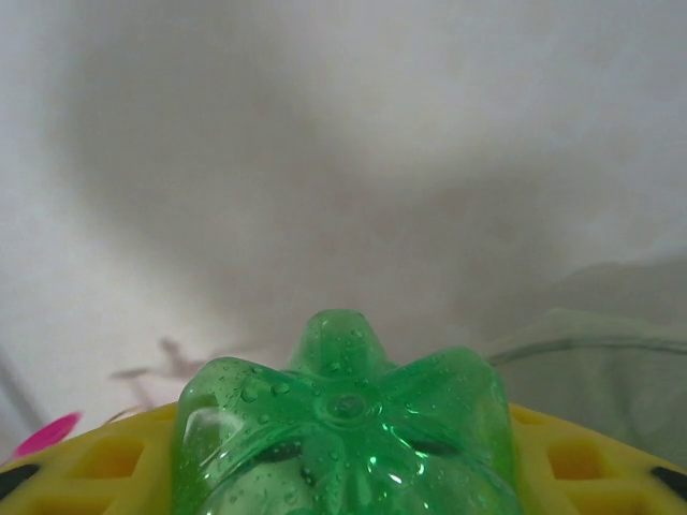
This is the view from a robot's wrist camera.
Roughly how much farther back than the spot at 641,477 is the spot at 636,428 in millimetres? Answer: approx. 244 mm
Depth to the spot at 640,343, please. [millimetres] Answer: approx. 291 mm
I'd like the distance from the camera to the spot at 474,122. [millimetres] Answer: approx. 330 mm
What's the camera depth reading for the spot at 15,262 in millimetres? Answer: approx. 590 mm
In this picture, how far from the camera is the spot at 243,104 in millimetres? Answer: approx. 383 mm
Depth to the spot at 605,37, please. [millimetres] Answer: approx. 284 mm
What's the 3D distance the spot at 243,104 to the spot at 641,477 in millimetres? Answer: approx. 389 mm
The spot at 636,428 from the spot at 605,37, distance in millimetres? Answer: approx. 279 mm
